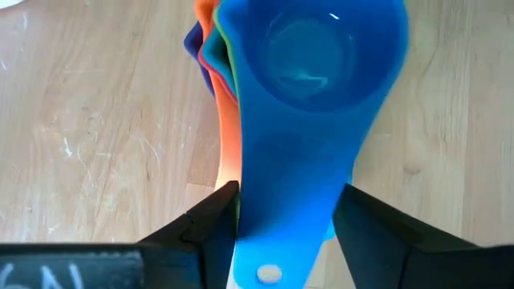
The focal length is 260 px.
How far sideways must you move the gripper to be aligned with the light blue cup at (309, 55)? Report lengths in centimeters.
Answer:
right 1.0 cm
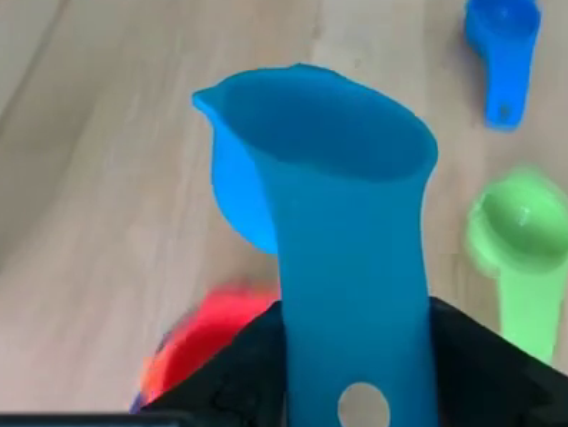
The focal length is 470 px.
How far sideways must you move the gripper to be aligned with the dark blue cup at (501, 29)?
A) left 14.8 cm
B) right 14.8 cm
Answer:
B) right 14.8 cm
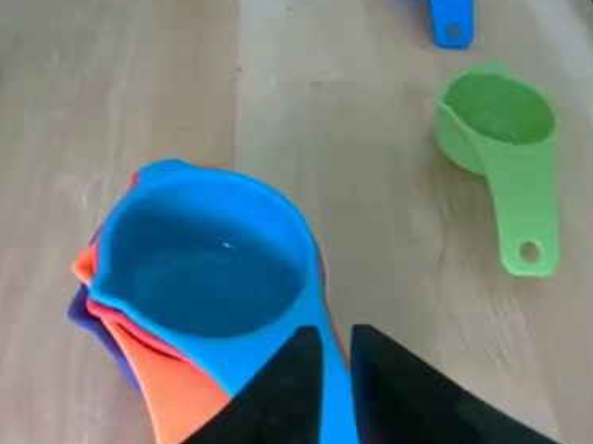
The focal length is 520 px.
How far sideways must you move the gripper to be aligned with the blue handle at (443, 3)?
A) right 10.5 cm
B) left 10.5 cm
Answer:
A) right 10.5 cm
